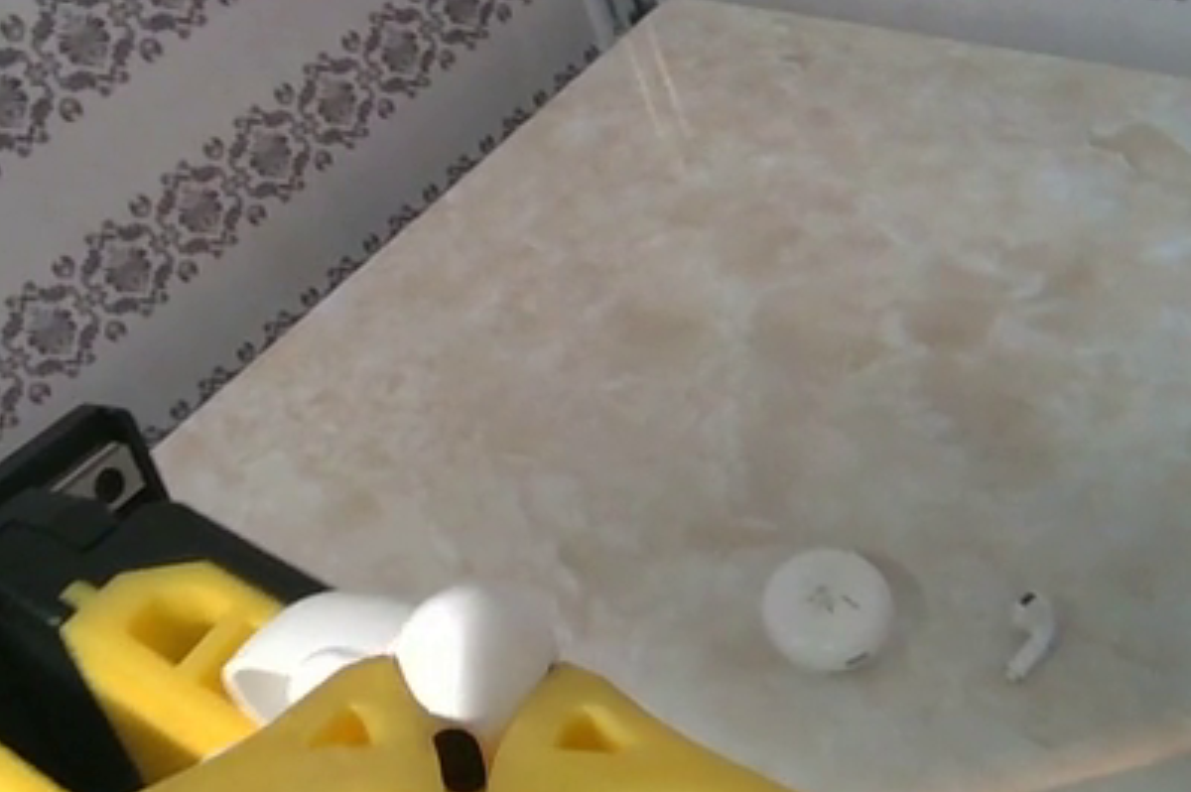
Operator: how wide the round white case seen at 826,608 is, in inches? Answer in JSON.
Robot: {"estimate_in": 1.9}
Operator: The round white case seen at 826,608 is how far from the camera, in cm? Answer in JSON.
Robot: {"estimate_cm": 44.4}
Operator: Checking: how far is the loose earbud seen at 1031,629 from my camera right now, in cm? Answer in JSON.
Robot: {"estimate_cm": 42.4}
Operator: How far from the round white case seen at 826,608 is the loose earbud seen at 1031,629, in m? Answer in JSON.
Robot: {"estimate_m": 0.072}
